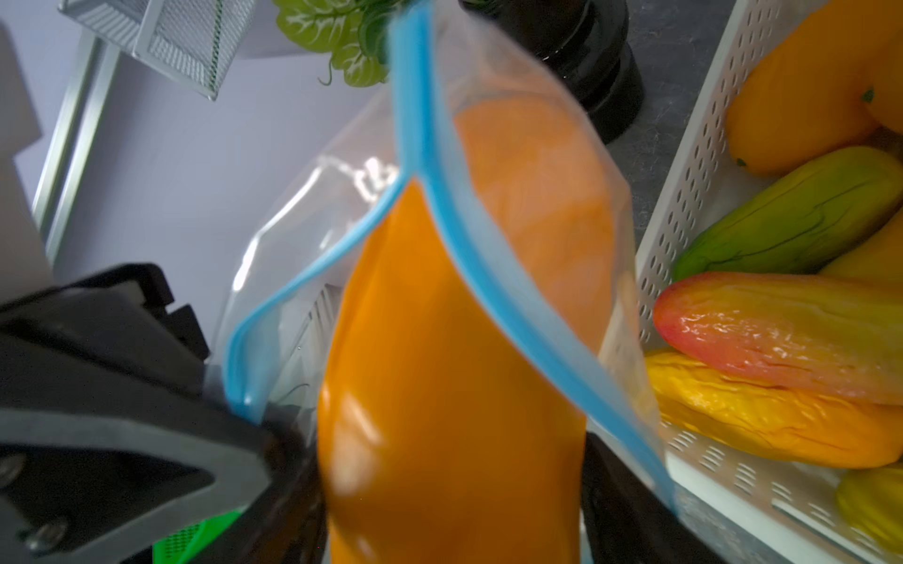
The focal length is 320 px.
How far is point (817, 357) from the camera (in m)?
0.141
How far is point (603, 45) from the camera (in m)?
0.250
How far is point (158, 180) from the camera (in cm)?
45.0
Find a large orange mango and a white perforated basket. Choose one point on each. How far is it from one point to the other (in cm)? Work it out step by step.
Large orange mango: at (785, 330), depth ≈ 14.8 cm
White perforated basket: at (697, 196), depth ≈ 23.1 cm
Gap across the image ≈ 8.1 cm
Depth gap = 23.1 − 14.8 = 8.3 cm
Distance = √(gap across the image² + depth gap²) = √(8.1² + 8.3²) = 11.6 cm
